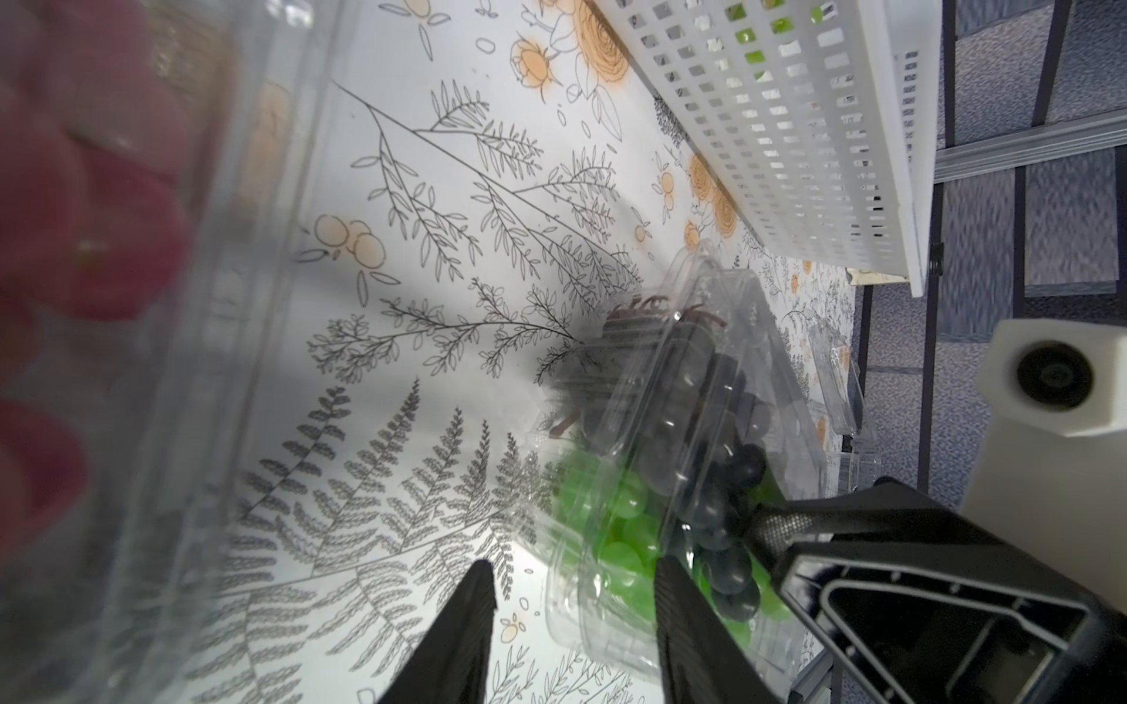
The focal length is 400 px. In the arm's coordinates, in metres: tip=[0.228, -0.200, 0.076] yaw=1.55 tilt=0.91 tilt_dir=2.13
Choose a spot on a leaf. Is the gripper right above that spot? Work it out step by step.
Leaf: pixel (311, 255)
Spot straight below the gripper: (440, 504)
Offset right in the picture ≈ -0.038 m
Offset up in the picture ≈ 0.074 m
Picture right, in the arm's axes = (cos(yaw), sin(yaw)) = (cos(1.55), sin(1.55)) = (0.021, 1.000)
Picture up, in the arm's axes = (-sin(yaw), cos(yaw)) = (-1.000, 0.021)
Move = offset right × picture right + offset up × picture up = -0.038 × (0.021, 1.000) + 0.074 × (-1.000, 0.021) = (-0.075, -0.036) m
Target = tip + move = (0.228, -0.200) + (-0.075, -0.036) = (0.153, -0.236) m
Length of the move = √((-0.075)² + (-0.036)²) = 0.083 m
Lined up (within 0.02 m)? 0.083 ≥ 0.02, so no
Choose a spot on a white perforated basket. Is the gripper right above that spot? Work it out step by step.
White perforated basket: pixel (800, 86)
Spot straight below the gripper: (440, 504)
Offset right in the picture ≈ 0.118 m
Offset up in the picture ≈ 0.150 m
Picture right, in the arm's axes = (cos(yaw), sin(yaw)) = (cos(1.55), sin(1.55)) = (0.021, 1.000)
Picture up, in the arm's axes = (-sin(yaw), cos(yaw)) = (-1.000, 0.021)
Move = offset right × picture right + offset up × picture up = 0.118 × (0.021, 1.000) + 0.150 × (-1.000, 0.021) = (-0.148, 0.121) m
Target = tip + move = (0.228, -0.200) + (-0.148, 0.121) = (0.080, -0.079) m
Length of the move = √((-0.148)² + 0.121²) = 0.191 m
Lined up (within 0.02 m)? 0.191 ≥ 0.02, so no
